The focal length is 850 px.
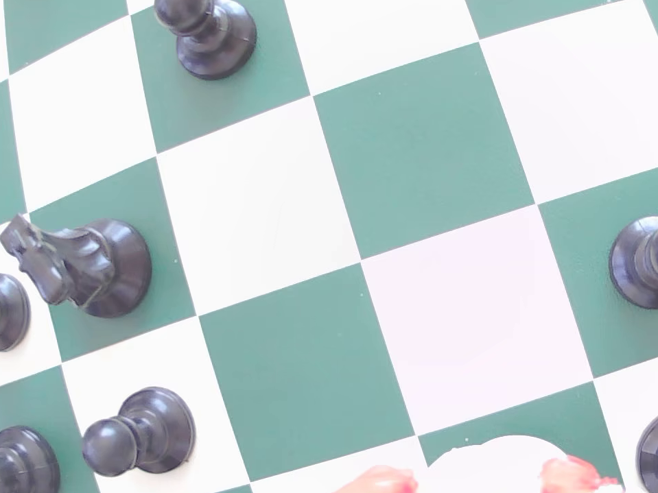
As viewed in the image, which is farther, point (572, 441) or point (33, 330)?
point (33, 330)

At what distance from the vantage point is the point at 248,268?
0.174m

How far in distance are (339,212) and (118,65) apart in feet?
0.211

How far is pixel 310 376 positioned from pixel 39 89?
96 mm

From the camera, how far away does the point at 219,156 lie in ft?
0.582

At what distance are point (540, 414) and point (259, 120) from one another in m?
0.084

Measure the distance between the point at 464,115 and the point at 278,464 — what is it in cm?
8.0

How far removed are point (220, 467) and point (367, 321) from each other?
0.145ft

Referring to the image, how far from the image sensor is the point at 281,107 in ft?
0.577

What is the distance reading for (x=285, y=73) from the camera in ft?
0.579

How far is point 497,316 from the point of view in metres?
0.163

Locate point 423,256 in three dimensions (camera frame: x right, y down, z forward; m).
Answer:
(0.018, 0.002, 0.167)

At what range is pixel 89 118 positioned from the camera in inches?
7.29

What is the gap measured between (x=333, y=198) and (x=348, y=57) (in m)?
0.030

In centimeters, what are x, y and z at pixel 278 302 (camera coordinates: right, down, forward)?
(-1.0, 1.1, 17.2)

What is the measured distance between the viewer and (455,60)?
169 millimetres

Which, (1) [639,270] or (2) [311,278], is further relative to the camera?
(2) [311,278]

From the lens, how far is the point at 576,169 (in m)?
0.162

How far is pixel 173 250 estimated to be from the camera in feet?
0.582

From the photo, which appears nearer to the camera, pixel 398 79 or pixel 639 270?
pixel 639 270

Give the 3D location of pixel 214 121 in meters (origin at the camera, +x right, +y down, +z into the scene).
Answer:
(-0.025, -0.027, 0.179)
